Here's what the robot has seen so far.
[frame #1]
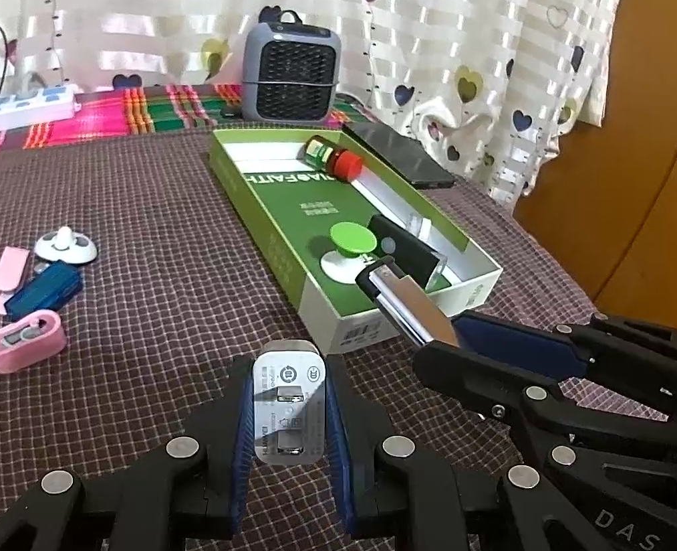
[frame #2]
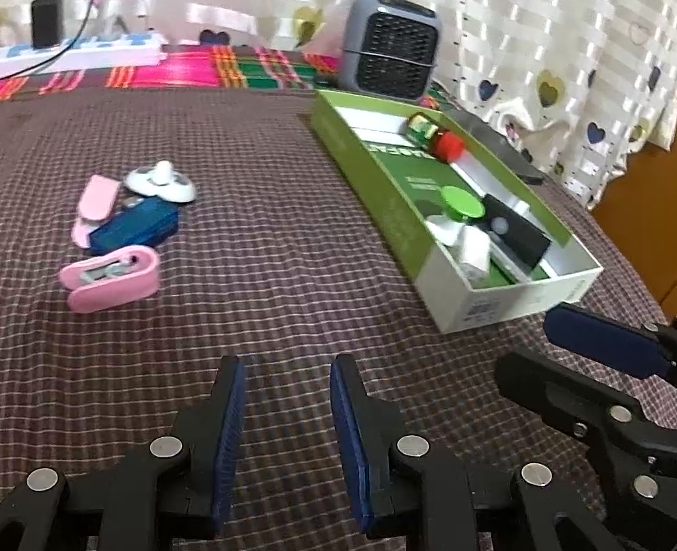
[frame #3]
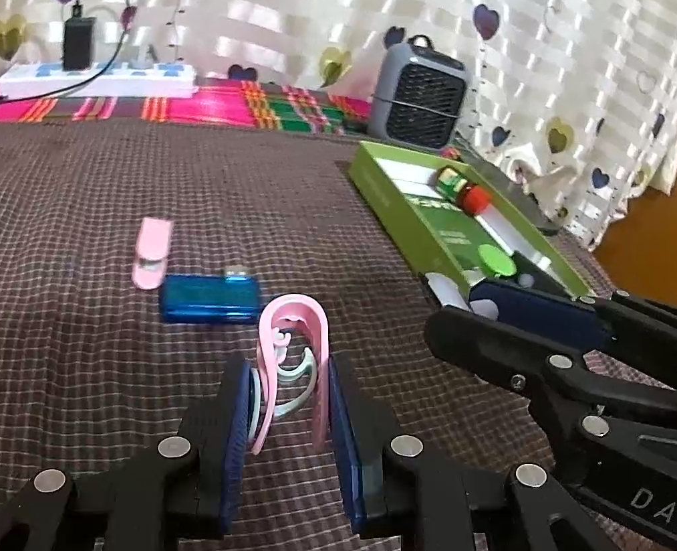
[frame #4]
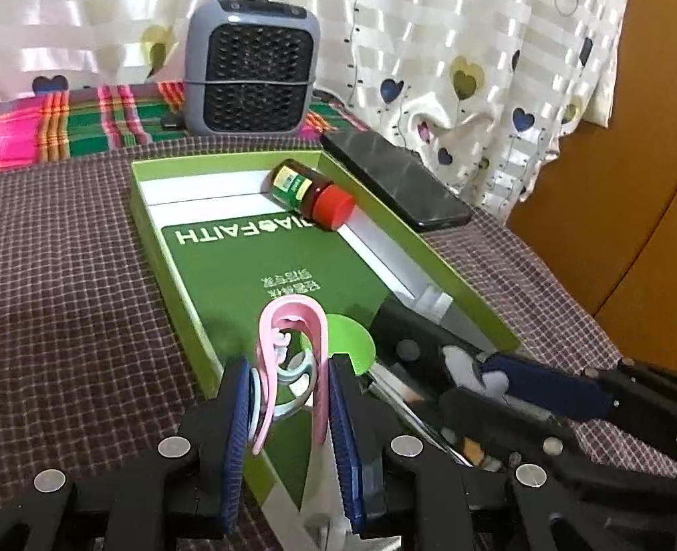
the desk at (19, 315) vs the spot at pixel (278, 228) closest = desk at (19, 315)
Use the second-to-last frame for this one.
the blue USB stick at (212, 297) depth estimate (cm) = 20.3
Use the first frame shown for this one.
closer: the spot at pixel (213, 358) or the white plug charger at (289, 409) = white plug charger at (289, 409)
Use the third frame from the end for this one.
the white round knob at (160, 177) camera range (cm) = 21.7
